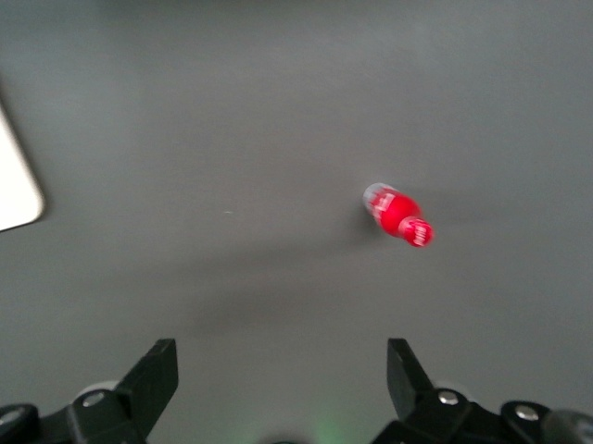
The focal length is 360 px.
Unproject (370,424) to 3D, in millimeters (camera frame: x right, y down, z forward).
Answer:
(125, 364, 638)

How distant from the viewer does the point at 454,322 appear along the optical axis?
0.59m

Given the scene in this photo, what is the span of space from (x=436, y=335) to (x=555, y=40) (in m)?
0.47

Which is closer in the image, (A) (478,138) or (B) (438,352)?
(A) (478,138)

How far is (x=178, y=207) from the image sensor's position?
1.773ft

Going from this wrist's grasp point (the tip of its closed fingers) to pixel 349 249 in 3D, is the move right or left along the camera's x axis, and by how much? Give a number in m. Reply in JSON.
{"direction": "right", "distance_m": 0.086}

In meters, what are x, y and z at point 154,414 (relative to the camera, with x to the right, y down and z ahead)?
(-0.049, 0.065, 0.119)

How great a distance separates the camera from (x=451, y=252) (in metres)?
0.56

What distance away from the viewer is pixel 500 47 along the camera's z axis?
19.34 inches

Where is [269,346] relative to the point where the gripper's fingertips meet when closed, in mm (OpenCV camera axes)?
(-43, 155, 443)

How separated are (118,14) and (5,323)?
0.52m

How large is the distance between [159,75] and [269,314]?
39.5 cm

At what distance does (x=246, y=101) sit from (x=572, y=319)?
0.63 metres

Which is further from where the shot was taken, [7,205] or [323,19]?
[7,205]

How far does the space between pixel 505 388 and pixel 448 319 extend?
0.586ft

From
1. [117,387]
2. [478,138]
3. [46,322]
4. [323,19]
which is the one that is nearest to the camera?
[117,387]

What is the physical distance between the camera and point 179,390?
0.62 m

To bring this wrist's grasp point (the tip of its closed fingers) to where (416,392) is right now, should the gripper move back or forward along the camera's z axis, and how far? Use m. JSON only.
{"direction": "back", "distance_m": 0.053}

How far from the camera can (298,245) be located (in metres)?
0.56

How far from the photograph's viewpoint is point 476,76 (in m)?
0.50

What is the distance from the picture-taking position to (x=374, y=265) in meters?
0.57

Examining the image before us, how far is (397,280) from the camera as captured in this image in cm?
57.2

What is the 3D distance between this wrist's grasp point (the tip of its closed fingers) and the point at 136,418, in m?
0.06

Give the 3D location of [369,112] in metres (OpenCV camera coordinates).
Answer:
(0.098, -0.158, 0.510)

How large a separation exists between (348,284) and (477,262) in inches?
8.19

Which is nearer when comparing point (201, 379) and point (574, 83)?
point (574, 83)

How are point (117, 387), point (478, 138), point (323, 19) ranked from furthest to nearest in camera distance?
point (478, 138) > point (323, 19) > point (117, 387)
